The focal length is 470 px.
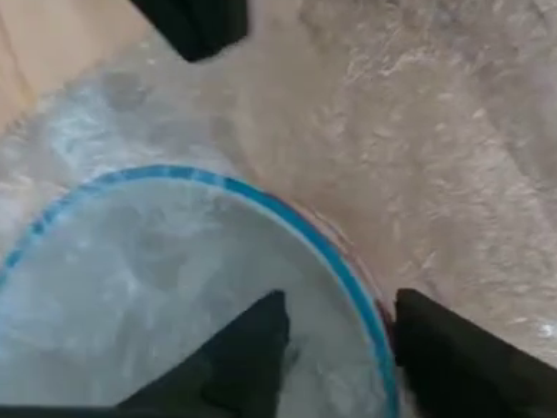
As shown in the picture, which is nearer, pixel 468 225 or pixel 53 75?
pixel 468 225

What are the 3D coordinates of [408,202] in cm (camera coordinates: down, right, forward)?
(-0.2, 4.4, 15.4)

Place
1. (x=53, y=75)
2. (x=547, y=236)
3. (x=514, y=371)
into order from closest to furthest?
(x=514, y=371), (x=547, y=236), (x=53, y=75)

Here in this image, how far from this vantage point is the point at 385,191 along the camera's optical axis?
0.157 m

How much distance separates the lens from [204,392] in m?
0.059

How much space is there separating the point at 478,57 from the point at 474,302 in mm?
79

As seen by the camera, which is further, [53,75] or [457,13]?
[53,75]

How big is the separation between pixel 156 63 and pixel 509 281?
0.153m

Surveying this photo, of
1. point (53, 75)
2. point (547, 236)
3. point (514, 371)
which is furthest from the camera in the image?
point (53, 75)

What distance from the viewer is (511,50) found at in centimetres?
14.6

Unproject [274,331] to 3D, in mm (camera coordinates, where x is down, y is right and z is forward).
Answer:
(22, -1, 83)

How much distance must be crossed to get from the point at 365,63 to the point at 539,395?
126 millimetres

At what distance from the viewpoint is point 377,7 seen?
160 mm

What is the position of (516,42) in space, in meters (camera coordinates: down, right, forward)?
(-0.053, 0.075, 0.146)

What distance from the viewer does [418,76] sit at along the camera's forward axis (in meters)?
0.155

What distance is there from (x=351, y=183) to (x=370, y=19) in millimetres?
57

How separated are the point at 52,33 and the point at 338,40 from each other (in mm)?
134

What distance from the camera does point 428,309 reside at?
0.090 m

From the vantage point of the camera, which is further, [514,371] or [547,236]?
[547,236]

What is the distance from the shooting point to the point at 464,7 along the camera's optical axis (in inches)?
5.95

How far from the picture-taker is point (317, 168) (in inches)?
6.45

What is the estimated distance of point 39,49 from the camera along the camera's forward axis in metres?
0.216
